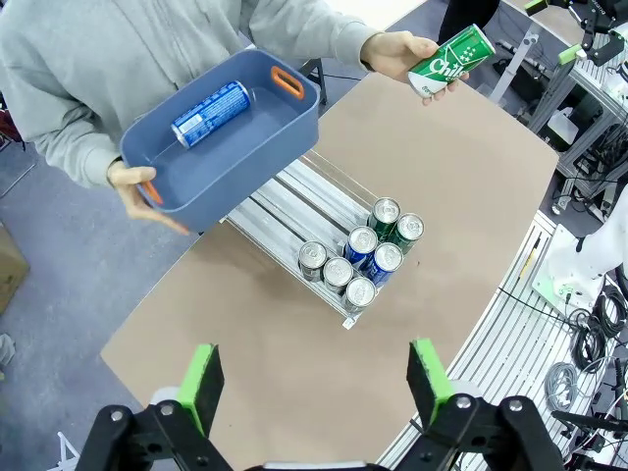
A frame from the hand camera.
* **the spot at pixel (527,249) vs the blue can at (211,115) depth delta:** 33.0 cm.
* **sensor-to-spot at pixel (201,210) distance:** 51.2 cm.
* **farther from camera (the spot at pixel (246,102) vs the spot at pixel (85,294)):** The spot at pixel (85,294).
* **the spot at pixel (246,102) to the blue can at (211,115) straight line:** 7.2 cm.
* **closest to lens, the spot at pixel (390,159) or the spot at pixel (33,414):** The spot at pixel (390,159).
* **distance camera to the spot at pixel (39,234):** 168.3 cm.
